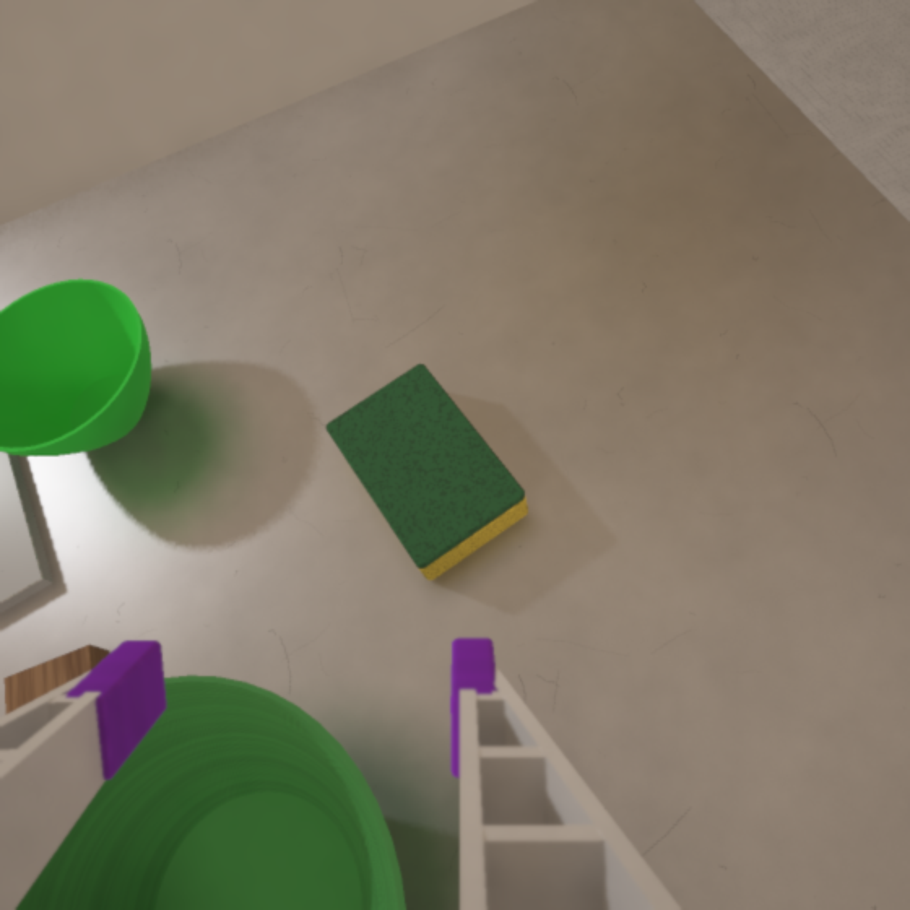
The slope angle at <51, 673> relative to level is 0 deg.
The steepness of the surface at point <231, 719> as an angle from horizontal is 67 deg.
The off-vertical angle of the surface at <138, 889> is 29 deg.
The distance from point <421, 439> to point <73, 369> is 10 inches.
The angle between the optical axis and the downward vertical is 27 deg.
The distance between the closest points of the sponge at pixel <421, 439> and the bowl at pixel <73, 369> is 4 inches.
